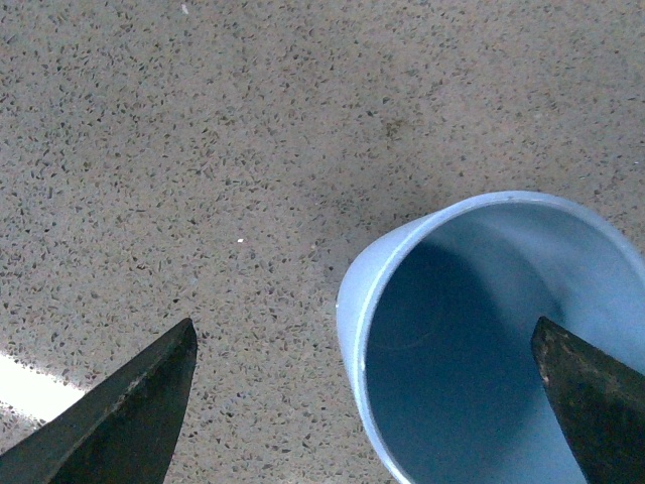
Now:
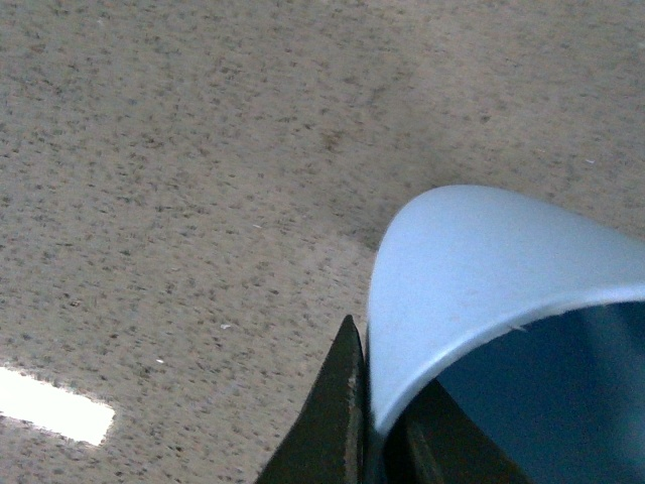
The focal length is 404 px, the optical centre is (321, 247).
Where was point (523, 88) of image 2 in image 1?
[573, 89]
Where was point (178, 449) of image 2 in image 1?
[230, 413]
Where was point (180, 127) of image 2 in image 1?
[252, 106]
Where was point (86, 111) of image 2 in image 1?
[165, 87]
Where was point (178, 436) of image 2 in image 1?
[231, 400]
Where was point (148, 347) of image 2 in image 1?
[208, 312]
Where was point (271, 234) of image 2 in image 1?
[330, 212]
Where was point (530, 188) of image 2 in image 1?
[576, 184]
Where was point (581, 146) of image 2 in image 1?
[626, 147]
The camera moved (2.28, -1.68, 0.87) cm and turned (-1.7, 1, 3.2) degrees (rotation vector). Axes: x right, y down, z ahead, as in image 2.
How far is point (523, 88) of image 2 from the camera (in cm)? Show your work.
Match in image 1: (573, 89)
Lens distortion: small
With the camera's turn undone = (573, 89) rotated by (1.7, -1, -3.2) degrees = (557, 63)
Disparity in x = 557 - 523 = 34 px
Pixels from centre = 557 - 321 = 236 px
Depth = (focal length * move right - pixels from centre * move ahead) / disparity = (404 * 2.28 - 236 * 0.87) / 34 = (921.12 - 205.32) / 34 = 715.8 / 34 = 21.1 cm
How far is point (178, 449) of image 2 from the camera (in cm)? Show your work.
Match in image 1: (230, 413)
Lens distortion: small
With the camera's turn undone = (230, 413) rotated by (1.7, -1, -3.2) degrees = (233, 405)
Disparity in x = 233 - 178 = 55 px
Pixels from centre = 233 - 321 = -88 px
Depth = (focal length * move right - pixels from centre * move ahead) / disparity = (404 * 2.28 - (-88) * 0.87) / 55 = (921.12 - (-76.56)) / 55 = 997.68 / 55 = 18.1 cm
